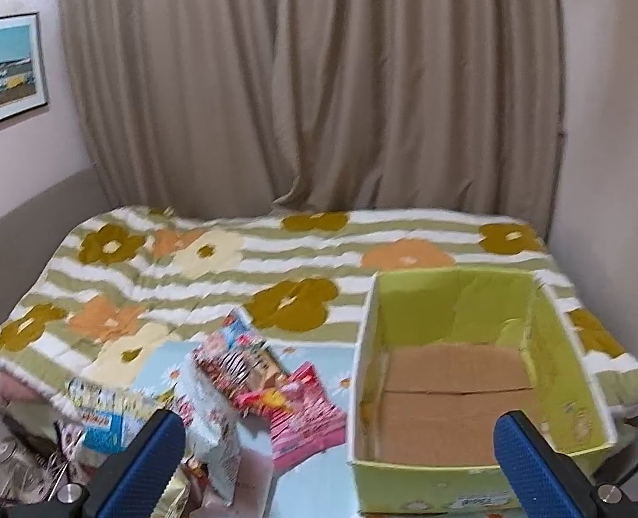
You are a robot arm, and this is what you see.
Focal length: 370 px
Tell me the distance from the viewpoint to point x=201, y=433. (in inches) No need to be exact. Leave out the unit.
11

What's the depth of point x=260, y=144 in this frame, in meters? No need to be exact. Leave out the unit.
1.57

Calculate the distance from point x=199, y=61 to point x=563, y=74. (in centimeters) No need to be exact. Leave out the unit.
149

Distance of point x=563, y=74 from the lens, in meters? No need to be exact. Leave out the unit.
1.07

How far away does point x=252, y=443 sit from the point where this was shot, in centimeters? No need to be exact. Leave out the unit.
43

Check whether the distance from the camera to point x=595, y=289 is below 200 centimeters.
Yes

